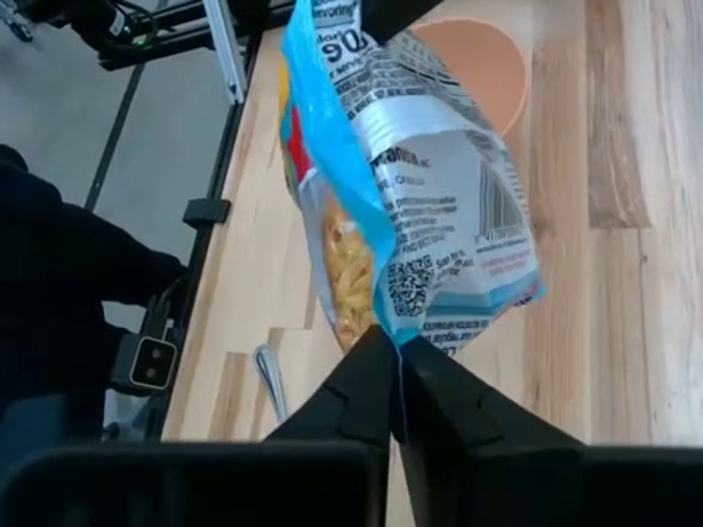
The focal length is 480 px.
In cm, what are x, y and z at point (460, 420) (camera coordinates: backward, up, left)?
(-6.3, -2.1, -1.4)

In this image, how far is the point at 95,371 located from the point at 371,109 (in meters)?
0.968

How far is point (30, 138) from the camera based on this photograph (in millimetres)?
2504

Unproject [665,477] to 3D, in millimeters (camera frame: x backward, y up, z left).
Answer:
(-35, -16, -23)

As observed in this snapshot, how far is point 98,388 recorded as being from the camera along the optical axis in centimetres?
91.7

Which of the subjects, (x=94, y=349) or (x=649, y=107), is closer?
(x=649, y=107)

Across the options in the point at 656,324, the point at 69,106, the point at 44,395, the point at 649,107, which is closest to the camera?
the point at 656,324

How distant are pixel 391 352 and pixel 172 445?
5.7 centimetres

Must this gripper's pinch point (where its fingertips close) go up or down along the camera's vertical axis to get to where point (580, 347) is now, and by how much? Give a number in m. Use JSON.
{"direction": "down", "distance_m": 0.040}

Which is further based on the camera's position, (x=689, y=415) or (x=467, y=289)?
(x=689, y=415)

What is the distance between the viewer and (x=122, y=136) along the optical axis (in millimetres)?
2147

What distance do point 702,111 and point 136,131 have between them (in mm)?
2197

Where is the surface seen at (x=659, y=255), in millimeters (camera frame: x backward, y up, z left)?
(-334, 6, -216)

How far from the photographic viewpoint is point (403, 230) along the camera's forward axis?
10.3 cm

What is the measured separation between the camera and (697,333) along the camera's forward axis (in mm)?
309

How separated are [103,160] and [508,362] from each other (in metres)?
2.254

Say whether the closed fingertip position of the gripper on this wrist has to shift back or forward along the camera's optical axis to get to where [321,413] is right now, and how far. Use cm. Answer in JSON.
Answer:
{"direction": "back", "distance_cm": 4.5}

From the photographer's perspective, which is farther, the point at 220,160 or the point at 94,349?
the point at 94,349

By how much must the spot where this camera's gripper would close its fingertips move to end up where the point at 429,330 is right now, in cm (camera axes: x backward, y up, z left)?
(-0.1, 0.3, -0.8)

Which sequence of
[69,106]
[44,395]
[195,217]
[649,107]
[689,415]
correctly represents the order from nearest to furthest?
[689,415]
[649,107]
[195,217]
[44,395]
[69,106]

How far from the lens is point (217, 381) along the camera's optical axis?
44.3 centimetres

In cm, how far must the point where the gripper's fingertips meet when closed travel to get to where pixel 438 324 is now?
1.2

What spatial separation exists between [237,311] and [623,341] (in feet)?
1.072

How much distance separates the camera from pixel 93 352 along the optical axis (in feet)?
2.919

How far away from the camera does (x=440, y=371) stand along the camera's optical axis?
0.079 meters

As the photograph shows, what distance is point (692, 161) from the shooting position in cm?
34.7

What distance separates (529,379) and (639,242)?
0.127 meters
